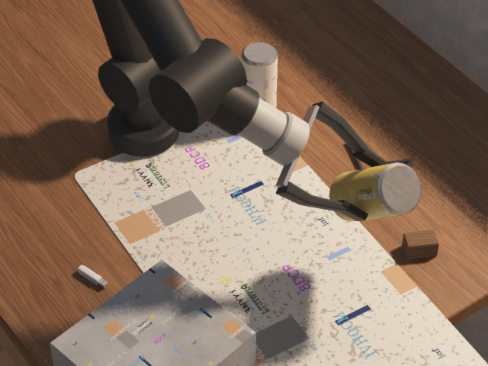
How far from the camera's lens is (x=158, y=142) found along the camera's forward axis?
1.97 m

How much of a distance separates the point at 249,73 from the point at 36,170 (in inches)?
13.59

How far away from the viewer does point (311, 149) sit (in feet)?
6.56

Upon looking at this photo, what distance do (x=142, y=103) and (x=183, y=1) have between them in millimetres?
390

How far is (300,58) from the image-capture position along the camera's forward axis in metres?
2.14

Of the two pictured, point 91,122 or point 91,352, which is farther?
point 91,122

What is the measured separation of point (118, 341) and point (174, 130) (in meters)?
0.42

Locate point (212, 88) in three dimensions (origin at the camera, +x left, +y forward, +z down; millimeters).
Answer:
(37, 1579, -111)

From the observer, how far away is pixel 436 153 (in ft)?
6.54

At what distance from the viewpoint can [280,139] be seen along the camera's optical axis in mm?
1635

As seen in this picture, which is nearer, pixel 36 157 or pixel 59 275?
pixel 59 275

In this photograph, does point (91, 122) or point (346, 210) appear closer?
point (346, 210)

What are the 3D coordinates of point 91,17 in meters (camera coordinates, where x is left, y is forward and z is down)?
(0.252, 2.213, -0.275)

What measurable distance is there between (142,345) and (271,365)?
175mm

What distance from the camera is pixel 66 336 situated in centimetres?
167.0

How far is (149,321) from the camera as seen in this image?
168.6cm

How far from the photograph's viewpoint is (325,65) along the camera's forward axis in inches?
83.83

